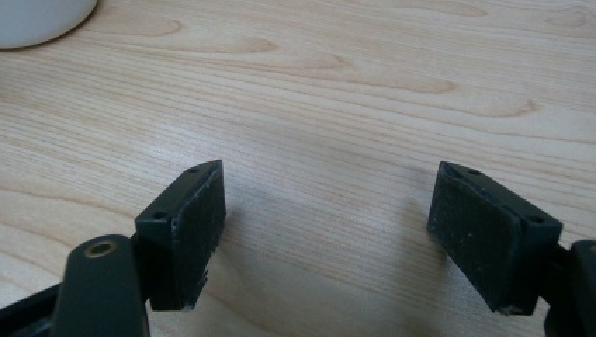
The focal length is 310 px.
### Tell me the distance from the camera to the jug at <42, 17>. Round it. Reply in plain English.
It's about 15 cm away.

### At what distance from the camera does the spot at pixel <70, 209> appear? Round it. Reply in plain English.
About 11 cm from the camera.

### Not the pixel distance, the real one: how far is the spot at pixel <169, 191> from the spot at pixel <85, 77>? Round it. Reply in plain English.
It comes to 11 cm.

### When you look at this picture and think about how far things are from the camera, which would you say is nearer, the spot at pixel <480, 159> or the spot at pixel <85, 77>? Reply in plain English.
The spot at pixel <480, 159> is closer.

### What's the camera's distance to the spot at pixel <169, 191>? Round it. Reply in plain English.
I'd say 7 cm.

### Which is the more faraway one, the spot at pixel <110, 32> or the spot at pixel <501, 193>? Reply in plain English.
the spot at pixel <110, 32>

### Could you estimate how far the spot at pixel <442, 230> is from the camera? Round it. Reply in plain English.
I'd estimate 9 cm.

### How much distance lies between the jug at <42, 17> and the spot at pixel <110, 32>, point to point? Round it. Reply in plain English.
Best guess: 3 cm.

